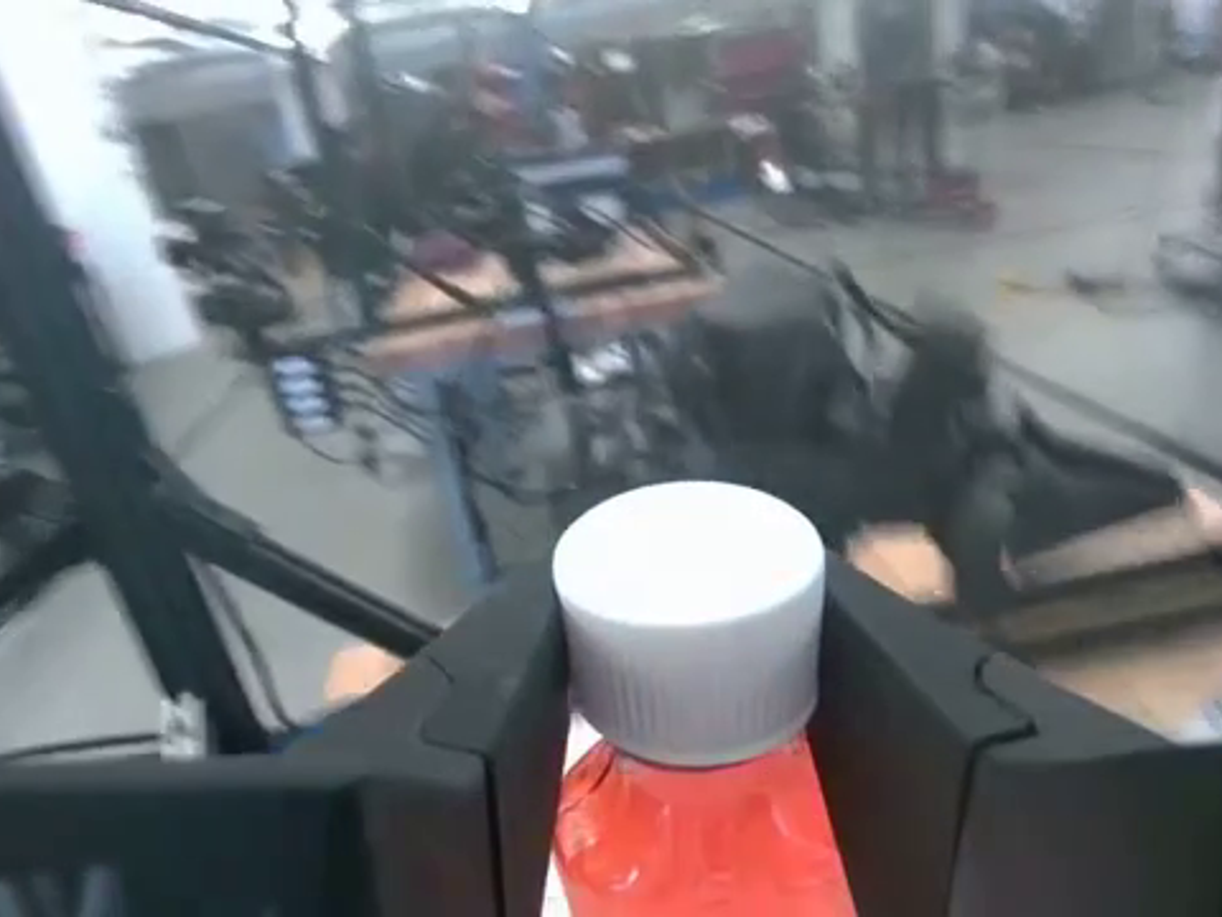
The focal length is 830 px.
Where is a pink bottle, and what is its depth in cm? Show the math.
Pixel: (691, 836)
Edges: (577, 700), (817, 698)
Span in pixels = √((817 − 577)² + (700 − 698)²) = 240 px
Actual span ≈ 2.6 cm
Depth = focal length × actual span ÷ span in pixels = 830 × 2.6 ÷ 240 = 9.0 cm
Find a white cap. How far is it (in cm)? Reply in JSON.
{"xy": [691, 559], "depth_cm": 9.0}
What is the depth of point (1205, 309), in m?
3.317
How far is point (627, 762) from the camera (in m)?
0.089
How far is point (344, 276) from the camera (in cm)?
228.6
